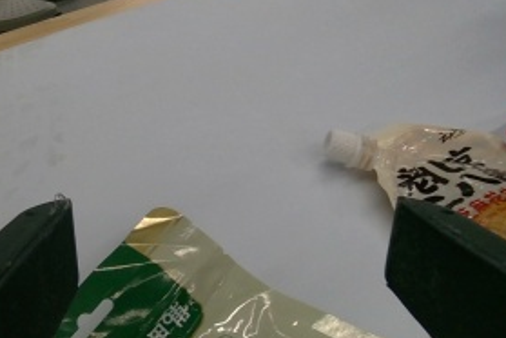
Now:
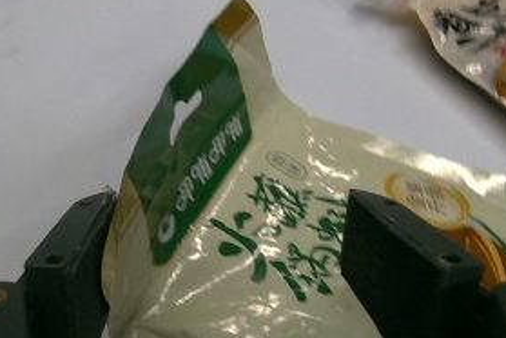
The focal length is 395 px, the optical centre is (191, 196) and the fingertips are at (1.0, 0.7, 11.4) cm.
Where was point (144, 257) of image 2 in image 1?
out of view
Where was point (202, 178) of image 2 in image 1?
out of view
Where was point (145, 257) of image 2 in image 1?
out of view
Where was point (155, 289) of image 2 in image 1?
out of view
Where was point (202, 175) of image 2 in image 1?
out of view
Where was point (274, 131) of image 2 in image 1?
[228, 309]
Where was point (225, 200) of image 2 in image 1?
out of view
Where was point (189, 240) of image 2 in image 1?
out of view
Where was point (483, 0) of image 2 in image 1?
[452, 151]
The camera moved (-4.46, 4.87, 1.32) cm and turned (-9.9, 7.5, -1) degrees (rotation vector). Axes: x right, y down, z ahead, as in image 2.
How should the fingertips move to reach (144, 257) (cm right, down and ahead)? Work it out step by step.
Match in image 1: out of view, so can't triangulate
Estimated depth ≈ 11.2 cm
Right of the camera = (x − centre x) × depth / focal length = (144 − 191) × 11.2 / 395 = -1.3 cm
Down from the camera = (y − centre y) × depth / focal length = (257 − 196) × 11.2 / 395 = 1.7 cm
From the fingertips = (right, down, depth) − fingertips = (-1.3, 1.7, 11.2) − (1.0, 0.7, 11.4) = (-2.3, 1.0, -0.2) cm
Between the fingers? maybe
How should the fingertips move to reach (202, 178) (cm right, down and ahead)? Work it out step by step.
Match in image 1: out of view, so can't triangulate
Estimated depth ≈ 14.0 cm
Right of the camera = (x − centre x) × depth / focal length = (202 − 191) × 14.0 / 395 = 0.4 cm
Down from the camera = (y − centre y) × depth / focal length = (178 − 196) × 14.0 / 395 = -0.6 cm
From the fingertips = (right, down, depth) − fingertips = (0.4, -0.6, 14.0) − (1.0, 0.7, 11.4) = (-0.6, -1.3, 2.6) cm
Between the fingers? no
